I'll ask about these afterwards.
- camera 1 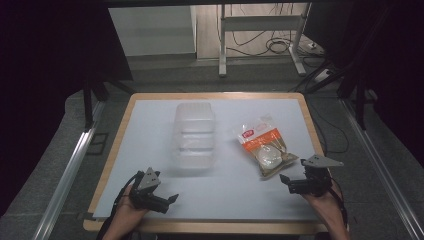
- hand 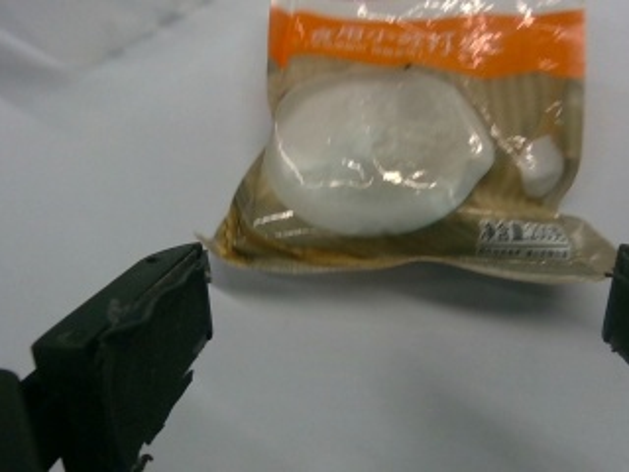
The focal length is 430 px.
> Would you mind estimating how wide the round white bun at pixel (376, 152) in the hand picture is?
3.5 inches
